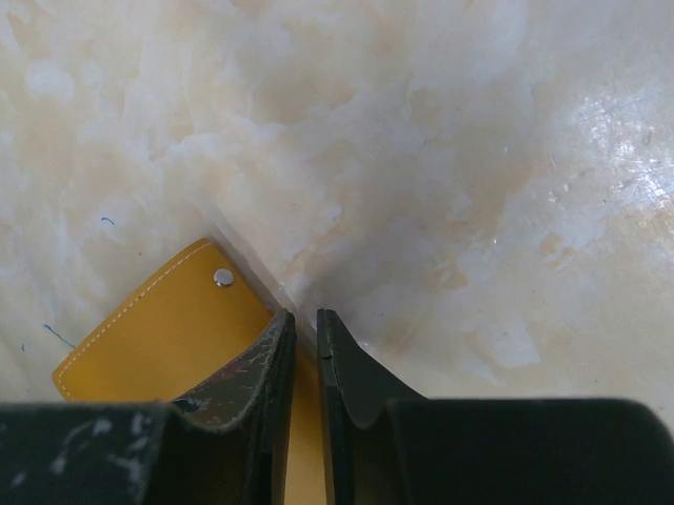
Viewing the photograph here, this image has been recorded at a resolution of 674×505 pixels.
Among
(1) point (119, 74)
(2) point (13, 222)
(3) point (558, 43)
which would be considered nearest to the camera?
(3) point (558, 43)

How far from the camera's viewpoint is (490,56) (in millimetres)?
120

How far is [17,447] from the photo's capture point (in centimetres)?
3.0

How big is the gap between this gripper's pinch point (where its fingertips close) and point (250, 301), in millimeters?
22

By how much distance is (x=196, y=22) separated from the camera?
0.475 ft

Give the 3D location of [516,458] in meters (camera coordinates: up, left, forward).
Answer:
(-0.014, -0.012, 0.032)

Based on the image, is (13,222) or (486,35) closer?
(486,35)

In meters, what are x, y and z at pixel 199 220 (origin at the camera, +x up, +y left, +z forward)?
(0.011, 0.049, 0.161)

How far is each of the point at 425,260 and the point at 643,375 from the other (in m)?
0.07

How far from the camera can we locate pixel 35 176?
0.18m

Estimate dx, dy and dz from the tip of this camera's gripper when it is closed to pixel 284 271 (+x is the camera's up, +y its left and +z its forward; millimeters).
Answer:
(15, 8, 5)

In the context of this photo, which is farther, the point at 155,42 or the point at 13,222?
the point at 13,222

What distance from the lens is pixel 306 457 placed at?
0.531ft

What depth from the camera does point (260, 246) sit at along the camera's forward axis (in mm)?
155

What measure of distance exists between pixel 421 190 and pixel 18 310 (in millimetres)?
194

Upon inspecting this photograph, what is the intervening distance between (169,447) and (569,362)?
0.409 ft

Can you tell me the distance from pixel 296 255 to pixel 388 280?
0.103ft

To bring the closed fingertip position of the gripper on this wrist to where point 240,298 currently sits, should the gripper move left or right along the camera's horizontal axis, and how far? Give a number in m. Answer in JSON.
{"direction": "left", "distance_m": 0.023}

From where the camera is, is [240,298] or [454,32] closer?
[454,32]

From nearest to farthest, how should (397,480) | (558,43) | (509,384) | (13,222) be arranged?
1. (397,480)
2. (558,43)
3. (509,384)
4. (13,222)

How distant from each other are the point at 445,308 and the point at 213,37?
0.11 m

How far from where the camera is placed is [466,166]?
128mm

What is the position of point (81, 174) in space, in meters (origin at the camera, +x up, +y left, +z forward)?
(0.031, 0.101, 0.175)

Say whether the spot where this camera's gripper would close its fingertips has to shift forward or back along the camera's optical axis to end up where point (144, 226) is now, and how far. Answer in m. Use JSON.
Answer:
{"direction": "forward", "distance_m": 0.021}

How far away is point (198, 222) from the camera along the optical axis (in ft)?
0.53

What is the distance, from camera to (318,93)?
0.449 feet

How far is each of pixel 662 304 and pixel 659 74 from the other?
2.24 inches
